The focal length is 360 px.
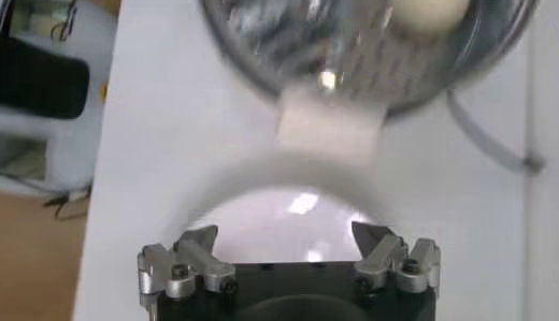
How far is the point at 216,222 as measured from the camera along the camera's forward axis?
44.1cm

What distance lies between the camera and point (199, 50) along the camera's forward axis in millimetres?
480

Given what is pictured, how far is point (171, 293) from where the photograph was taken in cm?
14.1

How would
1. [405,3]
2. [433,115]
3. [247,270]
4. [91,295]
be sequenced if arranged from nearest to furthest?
[247,270]
[405,3]
[91,295]
[433,115]

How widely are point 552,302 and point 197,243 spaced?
544mm

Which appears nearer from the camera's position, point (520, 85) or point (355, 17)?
point (355, 17)

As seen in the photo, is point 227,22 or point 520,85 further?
point 520,85

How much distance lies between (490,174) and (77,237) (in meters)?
1.166

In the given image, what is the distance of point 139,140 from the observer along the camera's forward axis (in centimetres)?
46.1

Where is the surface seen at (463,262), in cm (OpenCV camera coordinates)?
(25.4, 14.1, 48.9)

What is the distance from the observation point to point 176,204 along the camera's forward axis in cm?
45.9

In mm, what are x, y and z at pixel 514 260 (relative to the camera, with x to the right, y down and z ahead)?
(328, 140, 495)

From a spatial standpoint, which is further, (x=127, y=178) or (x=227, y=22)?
(x=127, y=178)

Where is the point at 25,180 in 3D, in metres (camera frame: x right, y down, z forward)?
(-0.679, 0.054, 0.931)

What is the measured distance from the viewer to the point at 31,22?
40.87 inches

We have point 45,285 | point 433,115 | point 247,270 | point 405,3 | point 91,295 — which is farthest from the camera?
point 45,285

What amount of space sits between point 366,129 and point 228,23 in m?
0.165

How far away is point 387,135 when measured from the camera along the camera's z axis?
0.496m

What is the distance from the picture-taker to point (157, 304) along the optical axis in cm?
14.2

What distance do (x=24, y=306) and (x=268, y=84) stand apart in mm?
1245

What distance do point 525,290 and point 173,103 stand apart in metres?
0.546

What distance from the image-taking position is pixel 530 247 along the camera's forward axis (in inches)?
19.56

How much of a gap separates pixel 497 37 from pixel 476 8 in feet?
0.167
